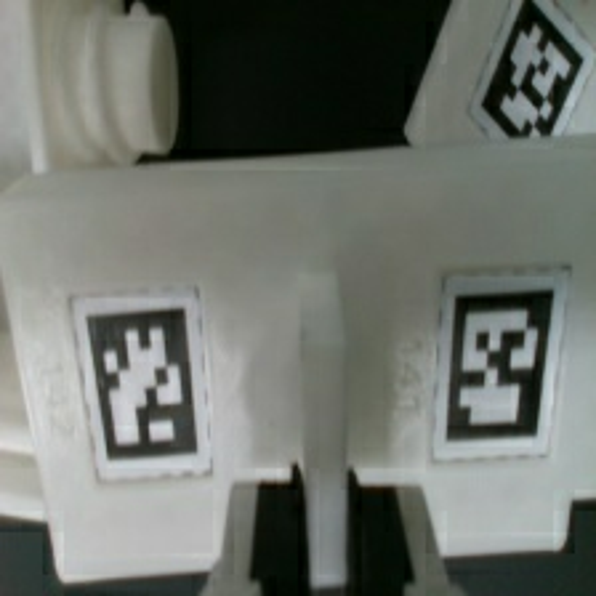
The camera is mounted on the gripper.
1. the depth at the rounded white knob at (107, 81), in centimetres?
Depth: 10.8 centimetres.
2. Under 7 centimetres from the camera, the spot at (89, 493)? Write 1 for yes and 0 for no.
0
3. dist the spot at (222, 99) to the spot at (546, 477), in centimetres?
About 11.3 centimetres.
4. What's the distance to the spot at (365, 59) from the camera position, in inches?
It's about 5.4 inches away.
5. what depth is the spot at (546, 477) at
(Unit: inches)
I'd say 3.4 inches.
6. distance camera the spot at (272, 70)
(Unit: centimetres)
The spot at (272, 70) sits about 14.0 centimetres away.
